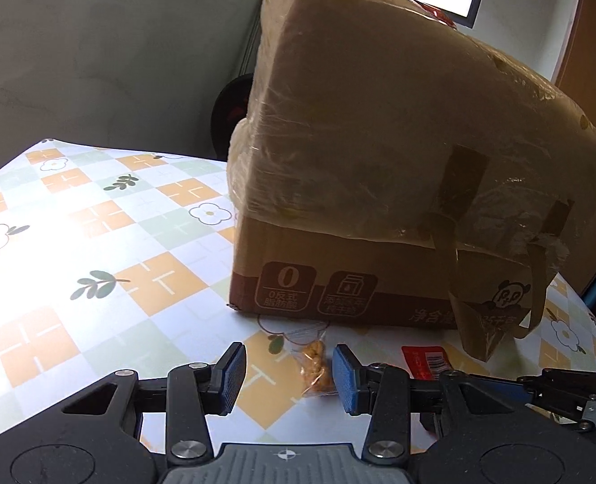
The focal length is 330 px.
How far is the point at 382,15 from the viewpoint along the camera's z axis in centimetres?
11.9

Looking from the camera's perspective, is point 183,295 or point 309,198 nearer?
point 309,198

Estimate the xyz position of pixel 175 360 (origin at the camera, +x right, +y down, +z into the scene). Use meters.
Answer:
(-0.076, 0.072, 0.187)

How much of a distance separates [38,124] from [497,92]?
1.092 metres

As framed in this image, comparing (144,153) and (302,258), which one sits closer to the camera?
(302,258)

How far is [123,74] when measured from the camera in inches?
36.45

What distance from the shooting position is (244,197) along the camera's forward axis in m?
0.174

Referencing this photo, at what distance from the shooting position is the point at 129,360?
17.7cm

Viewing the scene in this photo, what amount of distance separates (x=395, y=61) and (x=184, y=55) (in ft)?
4.197

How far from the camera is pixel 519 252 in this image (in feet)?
0.697

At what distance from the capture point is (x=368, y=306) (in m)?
0.238

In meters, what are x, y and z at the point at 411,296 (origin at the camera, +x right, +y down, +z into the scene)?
(0.083, 0.039, 0.235)

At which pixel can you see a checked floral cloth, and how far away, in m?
[69,260], 0.227 m

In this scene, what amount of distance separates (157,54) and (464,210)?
1221 mm

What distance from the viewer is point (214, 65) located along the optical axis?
1283 mm

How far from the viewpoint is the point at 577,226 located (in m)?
0.210

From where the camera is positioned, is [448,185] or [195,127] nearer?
[448,185]

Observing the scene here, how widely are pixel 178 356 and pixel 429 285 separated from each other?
179mm

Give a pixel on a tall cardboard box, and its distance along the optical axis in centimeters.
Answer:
(384, 170), 16.7 centimeters
